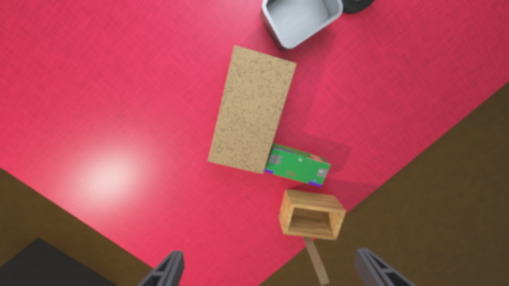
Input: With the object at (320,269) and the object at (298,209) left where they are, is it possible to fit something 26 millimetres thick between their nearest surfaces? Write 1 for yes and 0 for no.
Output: 0
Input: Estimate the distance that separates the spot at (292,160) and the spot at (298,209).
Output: ~151 millimetres
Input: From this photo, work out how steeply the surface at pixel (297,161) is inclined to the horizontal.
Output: ~0°
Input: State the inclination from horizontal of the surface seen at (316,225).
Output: ~89°
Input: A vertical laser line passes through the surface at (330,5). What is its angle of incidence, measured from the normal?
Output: ~90°
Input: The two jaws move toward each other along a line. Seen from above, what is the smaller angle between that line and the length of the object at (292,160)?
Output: ~17°
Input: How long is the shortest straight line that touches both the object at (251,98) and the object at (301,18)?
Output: ~21 millimetres
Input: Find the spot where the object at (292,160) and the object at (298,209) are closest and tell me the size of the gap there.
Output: ~38 millimetres
